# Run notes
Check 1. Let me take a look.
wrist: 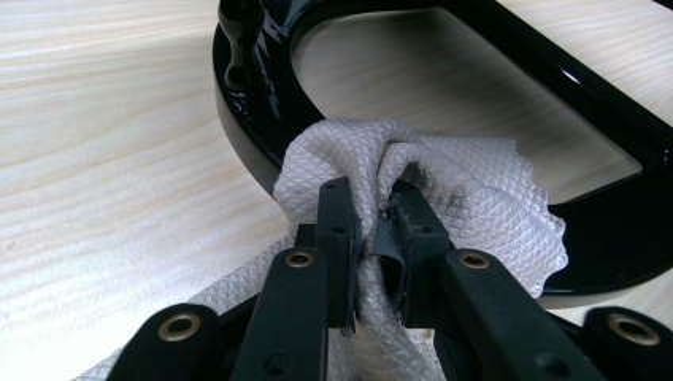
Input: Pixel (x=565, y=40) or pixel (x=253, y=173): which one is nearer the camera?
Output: Going with pixel (x=253, y=173).
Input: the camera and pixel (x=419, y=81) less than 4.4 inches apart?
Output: No
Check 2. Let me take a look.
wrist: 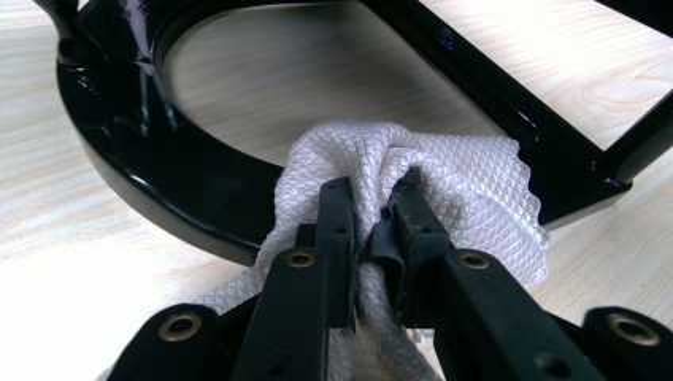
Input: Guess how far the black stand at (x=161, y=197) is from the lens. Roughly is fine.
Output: That's 4 inches.
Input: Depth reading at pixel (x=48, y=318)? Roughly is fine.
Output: The depth is 4 inches.
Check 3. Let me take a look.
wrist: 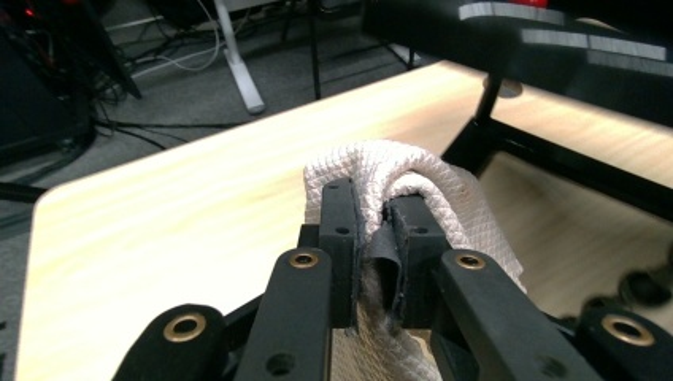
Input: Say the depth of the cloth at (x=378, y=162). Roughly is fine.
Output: Estimated at 4 inches.
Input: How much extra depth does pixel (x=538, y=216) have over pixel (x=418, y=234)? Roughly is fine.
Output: 9 inches behind.
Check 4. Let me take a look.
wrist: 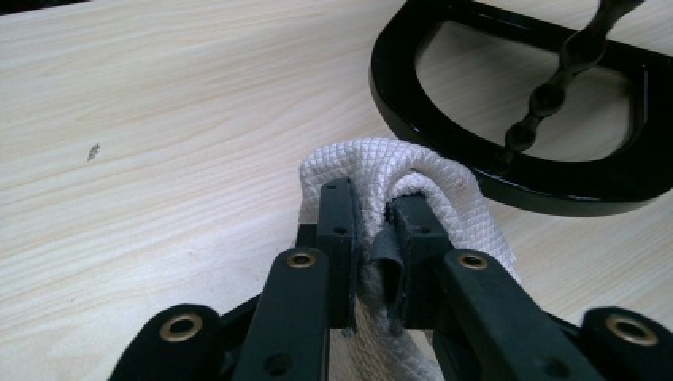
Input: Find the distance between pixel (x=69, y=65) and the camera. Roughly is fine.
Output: It's roughly 12 inches from the lens.
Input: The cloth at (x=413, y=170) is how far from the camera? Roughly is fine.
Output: Somewhere near 4 inches.
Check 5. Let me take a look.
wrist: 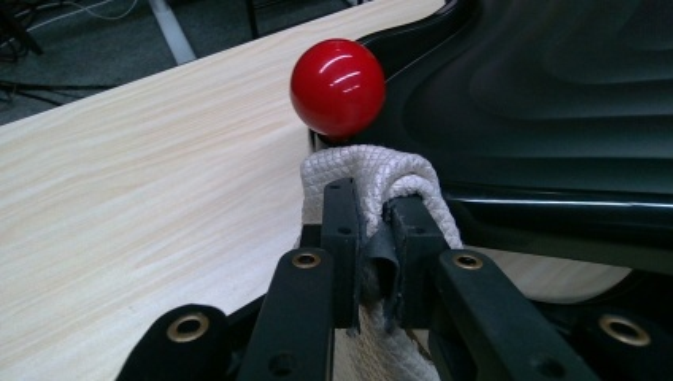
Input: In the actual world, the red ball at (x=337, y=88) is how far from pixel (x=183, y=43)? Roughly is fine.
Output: approx 54 inches
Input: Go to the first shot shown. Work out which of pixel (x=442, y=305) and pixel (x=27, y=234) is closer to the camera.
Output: I'd say pixel (x=442, y=305).
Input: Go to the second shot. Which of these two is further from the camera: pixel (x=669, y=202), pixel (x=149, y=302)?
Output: Pixel (x=669, y=202), it's more distant.
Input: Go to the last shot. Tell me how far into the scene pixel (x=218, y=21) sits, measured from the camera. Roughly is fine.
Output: Depth: 54 inches.
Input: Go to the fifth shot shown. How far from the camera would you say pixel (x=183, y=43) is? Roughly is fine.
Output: Looks like 49 inches.
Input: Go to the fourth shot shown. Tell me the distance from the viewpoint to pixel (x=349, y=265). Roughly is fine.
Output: Roughly 3 inches.
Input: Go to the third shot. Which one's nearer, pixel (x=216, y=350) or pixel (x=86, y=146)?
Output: The closer one is pixel (x=216, y=350).
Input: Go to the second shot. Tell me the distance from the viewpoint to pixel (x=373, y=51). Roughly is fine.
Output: Pixel (x=373, y=51) sits about 9 inches away.
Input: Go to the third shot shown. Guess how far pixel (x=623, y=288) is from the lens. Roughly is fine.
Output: 11 inches.
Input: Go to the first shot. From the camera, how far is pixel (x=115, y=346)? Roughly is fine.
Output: It's about 4 inches away.
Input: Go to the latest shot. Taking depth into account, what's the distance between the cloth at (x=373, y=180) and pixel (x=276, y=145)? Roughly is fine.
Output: Best guess: 8 inches.
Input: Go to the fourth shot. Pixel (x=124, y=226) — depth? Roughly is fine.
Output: Approximately 8 inches.
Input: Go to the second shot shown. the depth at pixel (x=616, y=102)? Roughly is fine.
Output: 10 inches.
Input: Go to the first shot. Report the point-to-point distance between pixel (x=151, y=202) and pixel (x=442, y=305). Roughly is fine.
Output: The distance is about 4 inches.
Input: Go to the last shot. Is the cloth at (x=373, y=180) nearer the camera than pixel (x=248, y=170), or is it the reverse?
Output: Looks like the cloth at (x=373, y=180).
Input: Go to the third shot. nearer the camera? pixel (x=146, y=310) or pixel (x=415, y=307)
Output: Going with pixel (x=415, y=307).
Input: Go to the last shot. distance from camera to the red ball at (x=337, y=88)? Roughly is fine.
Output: I'd estimate 4 inches.
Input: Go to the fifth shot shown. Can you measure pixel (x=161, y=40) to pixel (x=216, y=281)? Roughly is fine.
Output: Estimated: 55 inches.
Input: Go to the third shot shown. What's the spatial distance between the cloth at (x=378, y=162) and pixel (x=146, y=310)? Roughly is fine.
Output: It's about 10 inches.
